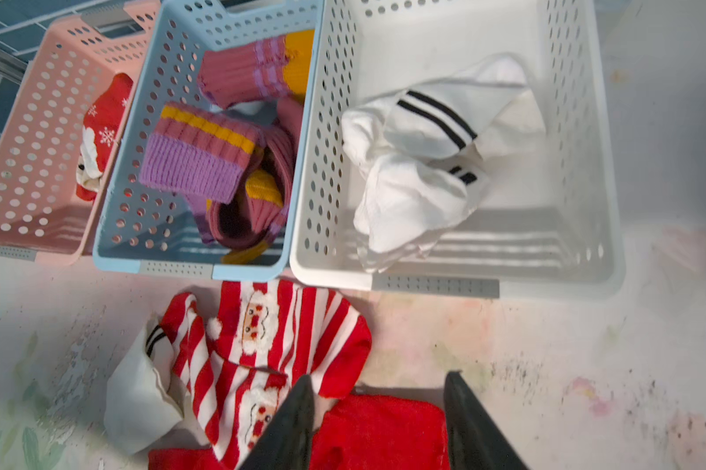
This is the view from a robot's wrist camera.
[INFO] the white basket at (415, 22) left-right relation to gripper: right
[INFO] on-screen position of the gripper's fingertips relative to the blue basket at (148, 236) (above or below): below
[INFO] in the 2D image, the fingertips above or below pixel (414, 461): above
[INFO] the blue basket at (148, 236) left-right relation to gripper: left
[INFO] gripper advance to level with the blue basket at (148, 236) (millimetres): 216
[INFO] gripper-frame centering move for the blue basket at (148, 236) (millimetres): left: 245, then down: 76
